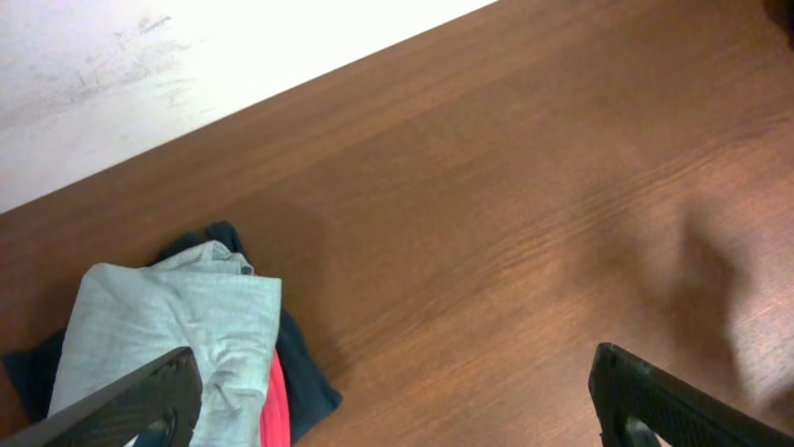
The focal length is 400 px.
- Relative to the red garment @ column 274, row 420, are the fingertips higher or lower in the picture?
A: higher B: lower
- A
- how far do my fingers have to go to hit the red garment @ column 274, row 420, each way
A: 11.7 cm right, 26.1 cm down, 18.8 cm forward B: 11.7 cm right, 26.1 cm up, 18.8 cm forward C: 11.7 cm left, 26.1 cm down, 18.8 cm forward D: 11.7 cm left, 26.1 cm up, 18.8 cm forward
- C
